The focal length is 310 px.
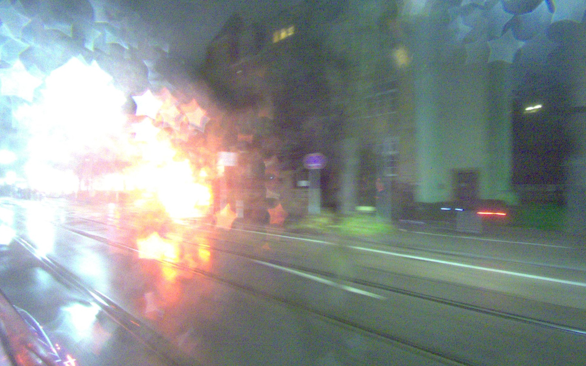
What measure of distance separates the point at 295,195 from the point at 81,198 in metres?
47.3

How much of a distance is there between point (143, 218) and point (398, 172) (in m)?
14.9

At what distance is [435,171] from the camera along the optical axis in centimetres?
2183

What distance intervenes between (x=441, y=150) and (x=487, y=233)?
1501 cm

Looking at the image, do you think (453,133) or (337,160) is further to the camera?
(453,133)

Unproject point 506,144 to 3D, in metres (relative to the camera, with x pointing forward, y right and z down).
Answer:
(26.18, 17.95, -3.13)

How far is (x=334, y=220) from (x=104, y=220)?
12.1m

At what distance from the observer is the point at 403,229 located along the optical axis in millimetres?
11209

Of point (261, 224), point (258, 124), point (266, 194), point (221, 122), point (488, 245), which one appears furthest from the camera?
point (258, 124)

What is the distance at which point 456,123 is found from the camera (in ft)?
75.5

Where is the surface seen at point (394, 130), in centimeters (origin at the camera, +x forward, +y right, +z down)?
(1996, 652, -330)

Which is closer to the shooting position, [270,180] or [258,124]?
[270,180]

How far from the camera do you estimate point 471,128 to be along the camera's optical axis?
22.3m

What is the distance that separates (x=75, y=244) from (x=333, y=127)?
12887 mm

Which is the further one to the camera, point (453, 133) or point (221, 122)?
point (221, 122)

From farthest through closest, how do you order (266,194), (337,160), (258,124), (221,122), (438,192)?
(258,124) → (221,122) → (438,192) → (266,194) → (337,160)

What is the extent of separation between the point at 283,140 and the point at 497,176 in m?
16.9

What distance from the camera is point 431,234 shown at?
1022 cm

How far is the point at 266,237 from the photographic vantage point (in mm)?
19248

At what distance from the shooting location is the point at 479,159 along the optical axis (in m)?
22.0

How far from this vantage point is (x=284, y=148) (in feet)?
54.7

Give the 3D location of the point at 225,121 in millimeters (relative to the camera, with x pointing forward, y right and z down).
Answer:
(32032, -7086, -6255)

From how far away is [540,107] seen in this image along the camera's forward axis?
99.0 ft
